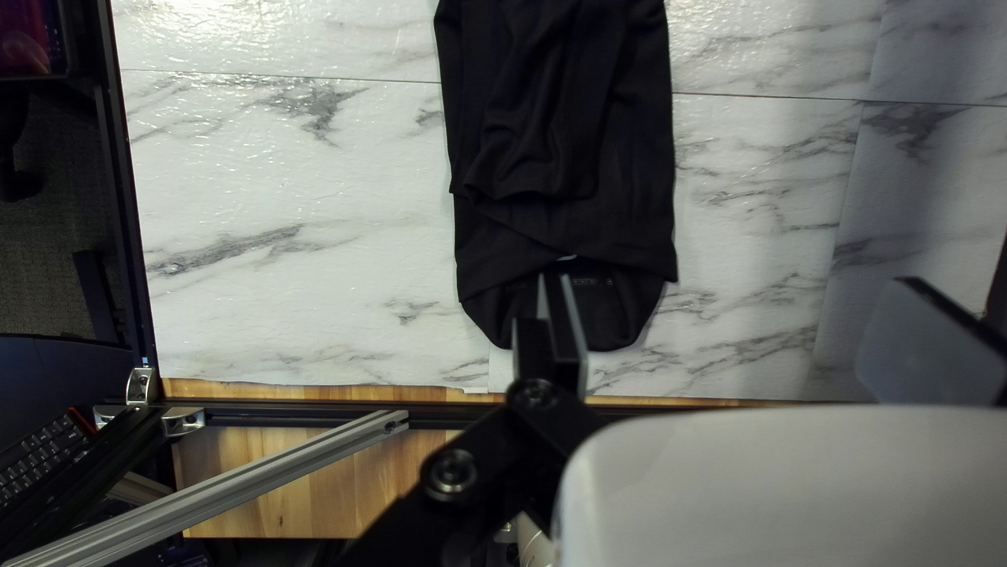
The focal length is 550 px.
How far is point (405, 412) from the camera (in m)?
0.516
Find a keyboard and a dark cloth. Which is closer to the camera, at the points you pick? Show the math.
Keyboard: at (22, 457), depth ≈ 71.1 cm
Dark cloth: at (554, 63), depth ≈ 41.4 cm
Depths: 41.4 < 71.1
Closer to the camera: dark cloth
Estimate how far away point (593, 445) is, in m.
0.078
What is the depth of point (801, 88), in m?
0.461
